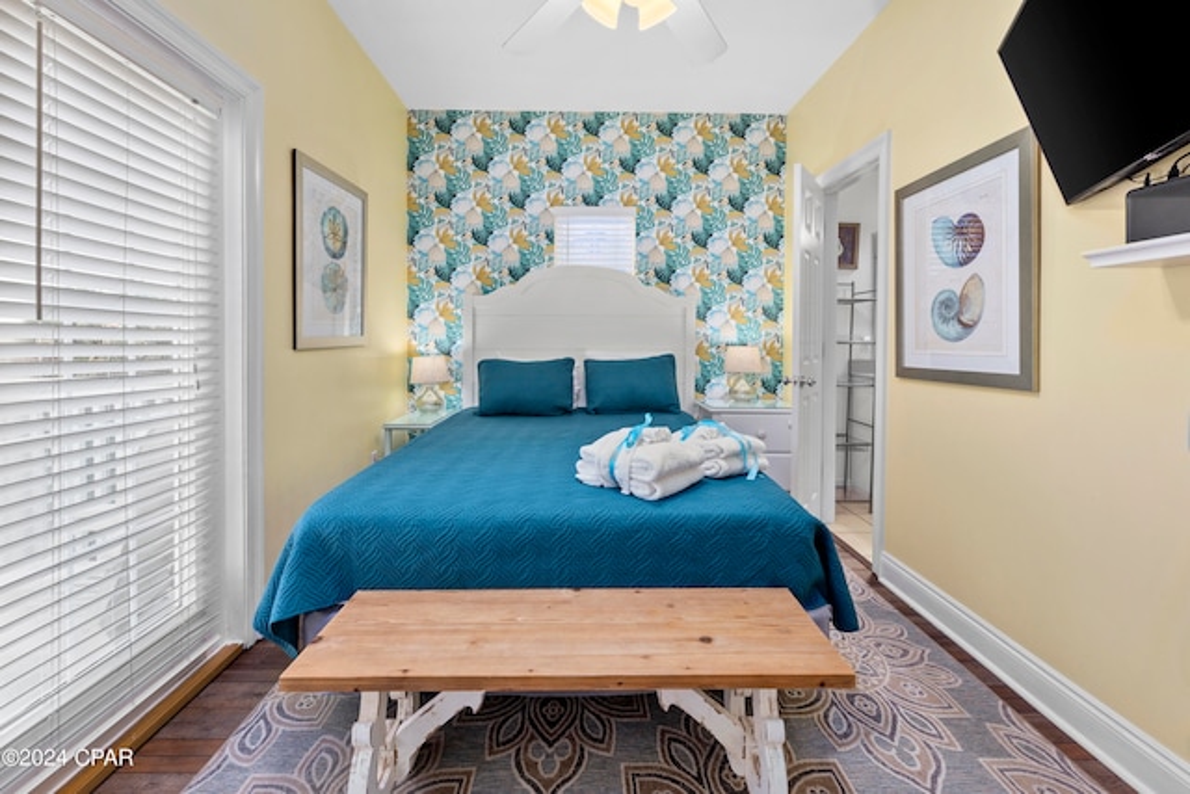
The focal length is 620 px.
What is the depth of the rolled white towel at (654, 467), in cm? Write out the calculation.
Edges: (615, 467), (702, 467)
Real span: about 25.8 cm
Apparent span = 702 - 615 = 87 px
Distance = focal length * real span / apparent span = 620 * 25.8 / 87 = 183.9 cm
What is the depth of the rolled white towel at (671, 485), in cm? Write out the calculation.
Edges: (629, 490), (704, 476)
Real span: about 22.4 cm
Apparent span = sqrt((704 - 629)^2 + (490 - 476)^2) = 76 px
Distance = focal length * real span / apparent span = 620 * 22.4 / 76 = 182.7 cm
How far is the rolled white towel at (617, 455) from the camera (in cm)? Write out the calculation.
Edges: (649, 416), (590, 486)
Real span: about 29.2 cm
Apparent span = sqrt((649 - 590)^2 + (486 - 416)^2) = 92 px
Distance = focal length * real span / apparent span = 620 * 29.2 / 92 = 196.8 cm
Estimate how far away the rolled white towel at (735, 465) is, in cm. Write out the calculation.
Edges: (703, 468), (768, 466)
Real span: about 21.7 cm
Apparent span = sqrt((768 - 703)^2 + (468 - 466)^2) = 65 px
Distance = focal length * real span / apparent span = 620 * 21.7 / 65 = 207.0 cm
